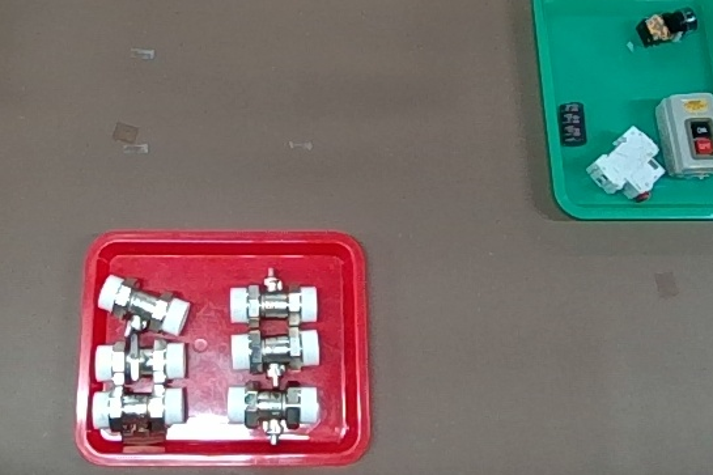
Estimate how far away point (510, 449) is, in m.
0.988
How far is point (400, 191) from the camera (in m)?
1.086
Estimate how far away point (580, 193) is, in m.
1.080
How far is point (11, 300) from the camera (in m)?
1.038
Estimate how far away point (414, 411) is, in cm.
100.0
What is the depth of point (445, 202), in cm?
107.9
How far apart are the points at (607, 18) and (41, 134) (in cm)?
77.6
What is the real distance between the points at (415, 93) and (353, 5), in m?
0.149
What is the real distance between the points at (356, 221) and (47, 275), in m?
0.388
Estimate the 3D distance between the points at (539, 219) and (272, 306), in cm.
35.7
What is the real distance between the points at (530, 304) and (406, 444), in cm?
22.6
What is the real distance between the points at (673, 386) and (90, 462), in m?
0.683
